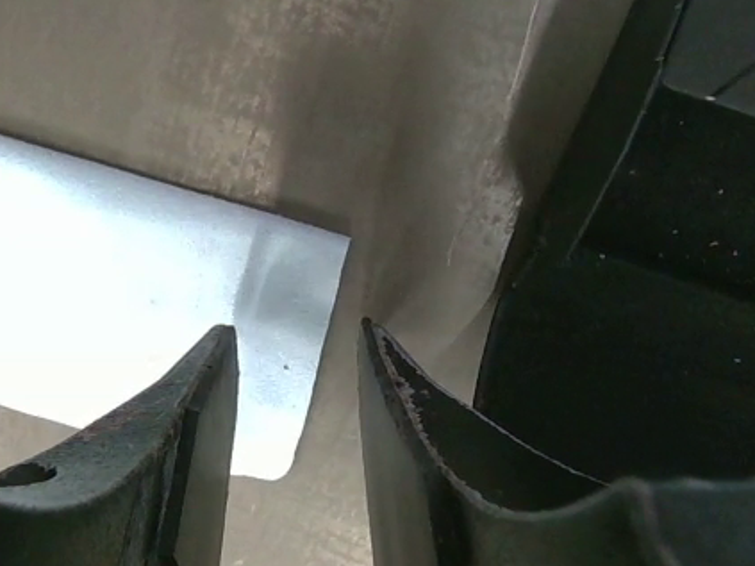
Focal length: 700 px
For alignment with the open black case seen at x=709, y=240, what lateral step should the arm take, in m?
I'd say 0.08 meters right.
